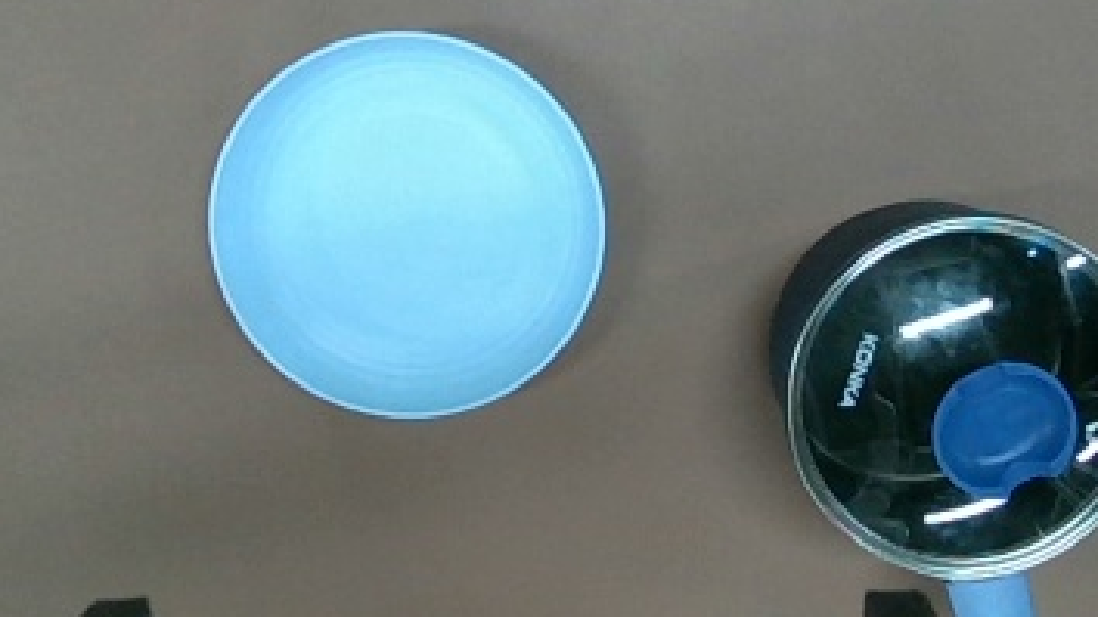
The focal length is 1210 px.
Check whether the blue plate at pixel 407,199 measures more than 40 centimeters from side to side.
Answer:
No
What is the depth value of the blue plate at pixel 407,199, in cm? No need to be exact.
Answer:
63 centimeters
